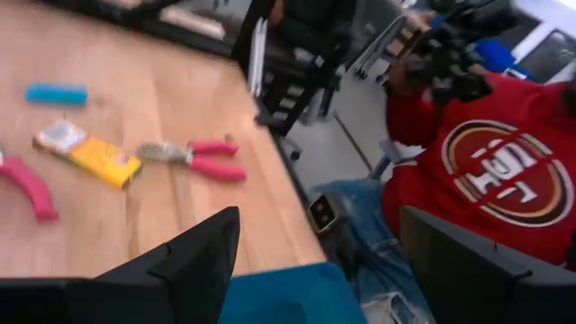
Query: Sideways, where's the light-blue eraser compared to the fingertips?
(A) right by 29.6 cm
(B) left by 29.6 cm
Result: B
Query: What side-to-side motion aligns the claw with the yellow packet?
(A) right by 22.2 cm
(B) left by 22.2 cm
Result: B
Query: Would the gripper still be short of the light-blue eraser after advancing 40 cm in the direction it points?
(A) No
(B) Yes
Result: A
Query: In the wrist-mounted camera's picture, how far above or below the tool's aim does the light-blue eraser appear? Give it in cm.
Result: Up by 2.0 cm
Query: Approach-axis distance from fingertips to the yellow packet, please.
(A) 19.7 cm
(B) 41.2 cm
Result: A
